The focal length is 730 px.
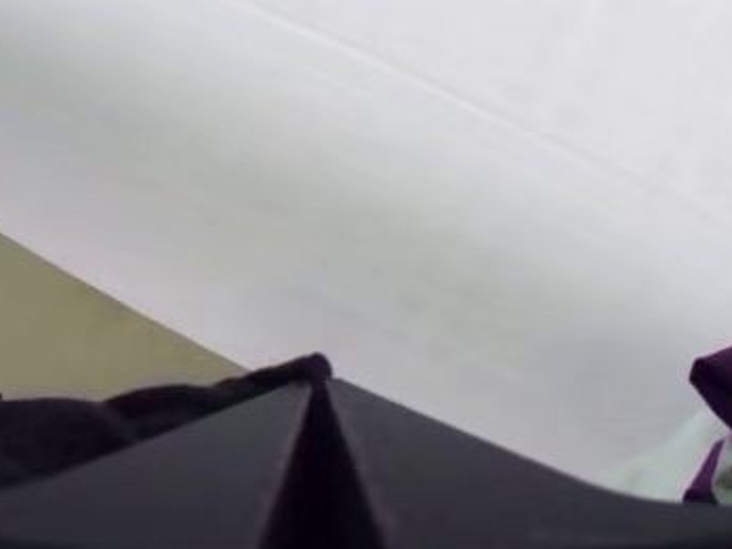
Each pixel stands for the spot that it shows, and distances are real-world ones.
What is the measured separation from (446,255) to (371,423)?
1.282 feet

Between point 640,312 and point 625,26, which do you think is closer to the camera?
point 625,26

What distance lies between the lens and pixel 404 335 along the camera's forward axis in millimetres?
486

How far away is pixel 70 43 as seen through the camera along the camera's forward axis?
1.456 feet

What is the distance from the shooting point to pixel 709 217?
1.412ft

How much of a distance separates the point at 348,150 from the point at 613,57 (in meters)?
0.174

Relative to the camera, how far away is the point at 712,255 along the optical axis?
440 mm

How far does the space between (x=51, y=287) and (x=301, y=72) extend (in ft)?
0.687

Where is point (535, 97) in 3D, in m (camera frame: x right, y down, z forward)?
(0.103, -0.105, 0.418)

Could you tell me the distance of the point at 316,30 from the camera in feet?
1.381

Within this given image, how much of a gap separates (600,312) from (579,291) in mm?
22

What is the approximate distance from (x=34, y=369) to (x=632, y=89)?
1.250 ft

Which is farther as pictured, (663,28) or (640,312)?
(640,312)

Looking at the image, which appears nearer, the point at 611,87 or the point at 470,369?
the point at 611,87

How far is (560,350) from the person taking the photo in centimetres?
47.8

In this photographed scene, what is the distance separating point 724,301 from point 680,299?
34 millimetres

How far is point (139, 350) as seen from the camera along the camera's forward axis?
42.2cm

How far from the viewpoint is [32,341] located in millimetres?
381

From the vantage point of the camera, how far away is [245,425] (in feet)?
0.254

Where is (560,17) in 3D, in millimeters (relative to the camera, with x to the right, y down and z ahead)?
(117, -149, 398)

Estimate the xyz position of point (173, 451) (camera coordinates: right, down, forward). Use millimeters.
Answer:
(-18, 17, 67)
